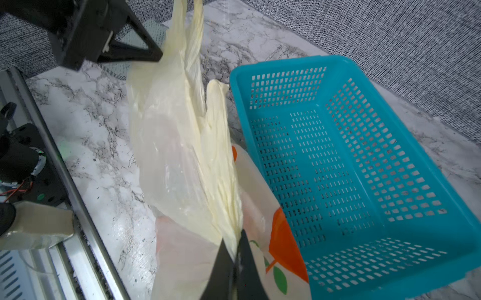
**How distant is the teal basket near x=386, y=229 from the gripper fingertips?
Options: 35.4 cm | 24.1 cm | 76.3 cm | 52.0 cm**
35.4 cm

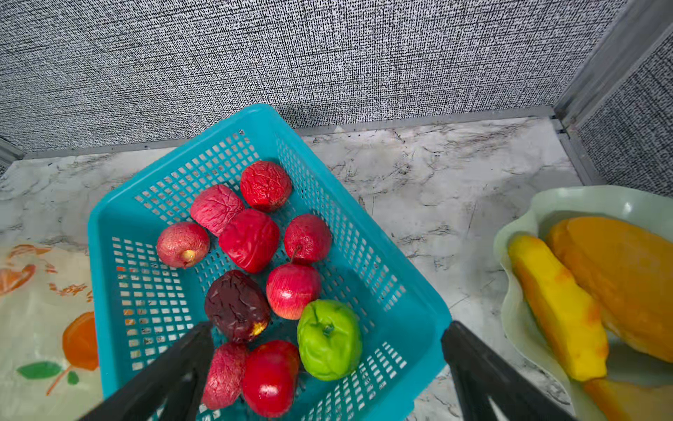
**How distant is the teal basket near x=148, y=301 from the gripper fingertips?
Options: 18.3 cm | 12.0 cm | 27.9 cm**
27.9 cm

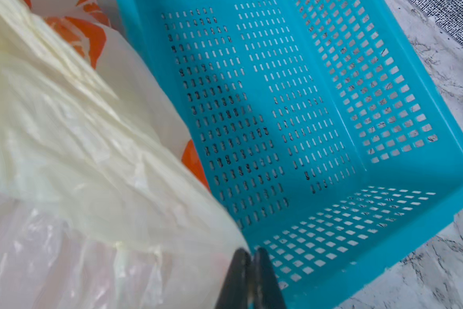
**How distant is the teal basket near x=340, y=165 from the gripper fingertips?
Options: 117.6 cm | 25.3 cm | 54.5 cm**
25.3 cm

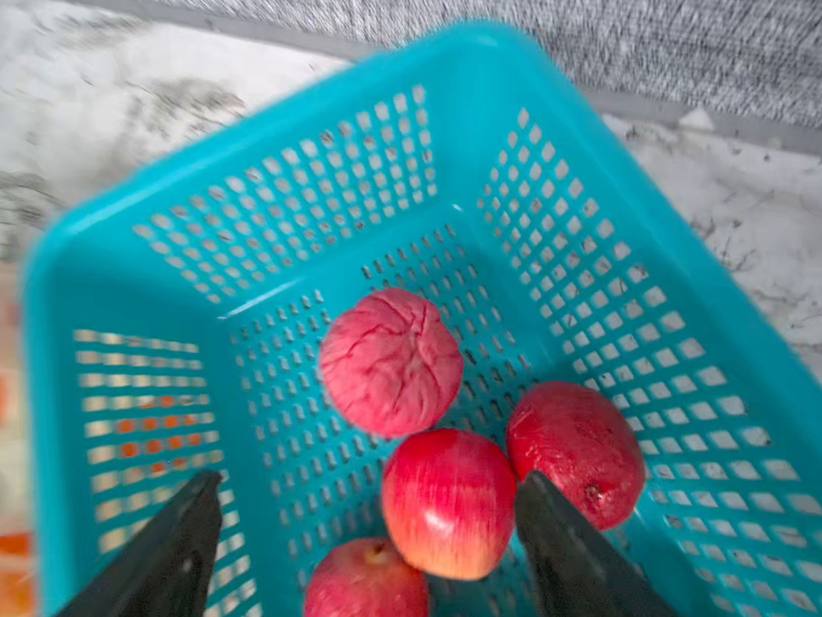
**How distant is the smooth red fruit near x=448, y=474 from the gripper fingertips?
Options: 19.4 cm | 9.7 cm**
9.7 cm

